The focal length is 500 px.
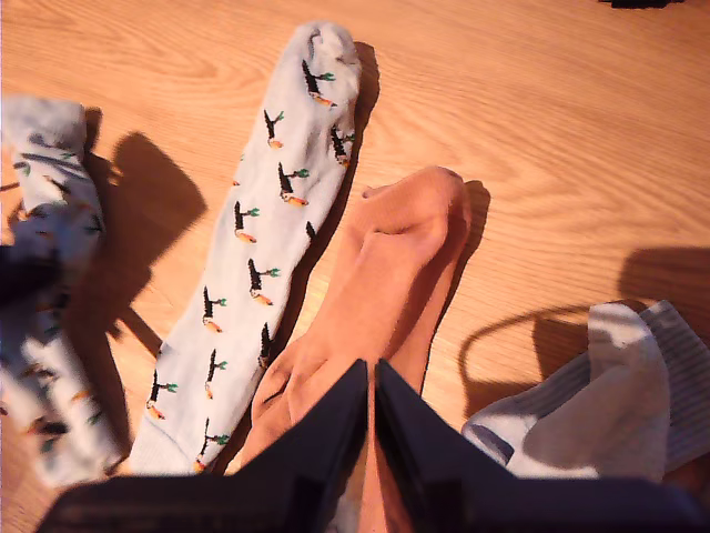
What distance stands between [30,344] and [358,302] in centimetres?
20.2

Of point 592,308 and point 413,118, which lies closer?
point 592,308

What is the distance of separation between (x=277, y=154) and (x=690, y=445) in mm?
272

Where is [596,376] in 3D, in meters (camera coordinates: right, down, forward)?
(0.114, 0.052, 0.246)

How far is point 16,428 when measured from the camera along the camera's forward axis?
35.3 centimetres

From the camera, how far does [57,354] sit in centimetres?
31.3

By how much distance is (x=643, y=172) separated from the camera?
0.285 metres

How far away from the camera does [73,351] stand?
352 mm

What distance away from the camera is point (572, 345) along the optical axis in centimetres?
27.7

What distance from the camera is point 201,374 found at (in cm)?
31.6

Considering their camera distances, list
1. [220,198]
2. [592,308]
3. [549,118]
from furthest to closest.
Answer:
[220,198]
[549,118]
[592,308]

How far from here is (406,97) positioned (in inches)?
12.93

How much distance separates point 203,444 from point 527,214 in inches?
9.15

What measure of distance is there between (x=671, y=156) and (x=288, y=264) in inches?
8.95

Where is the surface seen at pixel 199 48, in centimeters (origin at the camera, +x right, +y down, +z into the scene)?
(-12.1, -16.4, 37.5)

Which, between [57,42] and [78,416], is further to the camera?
[57,42]

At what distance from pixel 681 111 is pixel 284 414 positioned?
0.943 feet

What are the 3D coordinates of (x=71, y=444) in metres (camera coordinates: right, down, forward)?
(-0.175, 0.106, 0.304)

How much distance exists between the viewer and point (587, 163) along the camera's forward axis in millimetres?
293

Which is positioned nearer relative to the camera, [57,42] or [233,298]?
[233,298]

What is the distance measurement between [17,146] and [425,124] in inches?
11.17

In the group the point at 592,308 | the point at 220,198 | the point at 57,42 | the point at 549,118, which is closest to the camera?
the point at 592,308

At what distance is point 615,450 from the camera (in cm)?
23.9
